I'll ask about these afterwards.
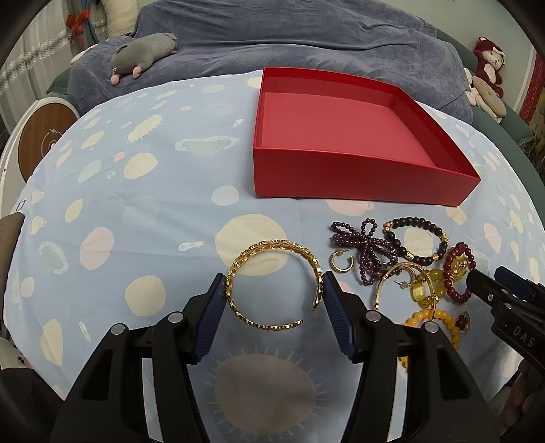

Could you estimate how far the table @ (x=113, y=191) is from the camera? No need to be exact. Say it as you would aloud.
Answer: eighteen centimetres
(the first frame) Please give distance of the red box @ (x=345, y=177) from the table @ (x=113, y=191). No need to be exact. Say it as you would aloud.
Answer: twenty-three centimetres
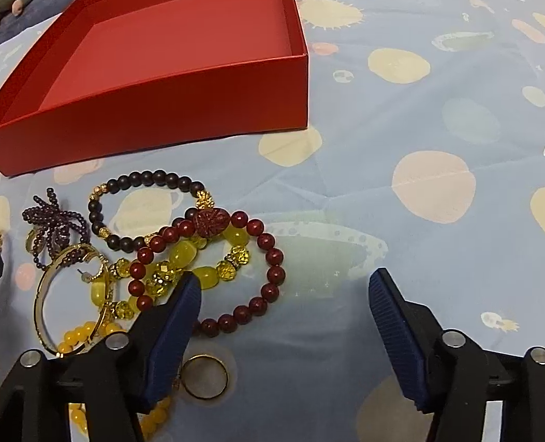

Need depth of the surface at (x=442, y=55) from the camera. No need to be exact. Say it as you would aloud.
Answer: twenty centimetres
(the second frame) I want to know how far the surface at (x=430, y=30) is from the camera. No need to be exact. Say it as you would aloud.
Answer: twenty-two centimetres
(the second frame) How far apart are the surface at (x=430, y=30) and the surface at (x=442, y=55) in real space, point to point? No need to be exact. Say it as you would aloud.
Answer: four centimetres
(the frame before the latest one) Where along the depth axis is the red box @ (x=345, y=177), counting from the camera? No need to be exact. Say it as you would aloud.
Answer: fifteen centimetres
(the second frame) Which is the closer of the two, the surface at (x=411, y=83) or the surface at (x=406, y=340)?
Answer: the surface at (x=406, y=340)
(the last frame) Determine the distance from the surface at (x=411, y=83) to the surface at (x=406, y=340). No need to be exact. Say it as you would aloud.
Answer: eighteen centimetres
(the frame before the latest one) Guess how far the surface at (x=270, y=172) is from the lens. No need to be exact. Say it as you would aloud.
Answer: fifteen centimetres
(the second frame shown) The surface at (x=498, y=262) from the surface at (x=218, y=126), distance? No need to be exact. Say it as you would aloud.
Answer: sixteen centimetres
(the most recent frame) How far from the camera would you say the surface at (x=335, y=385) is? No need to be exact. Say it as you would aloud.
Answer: twelve centimetres
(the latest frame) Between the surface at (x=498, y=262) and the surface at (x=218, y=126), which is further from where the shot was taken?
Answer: the surface at (x=218, y=126)
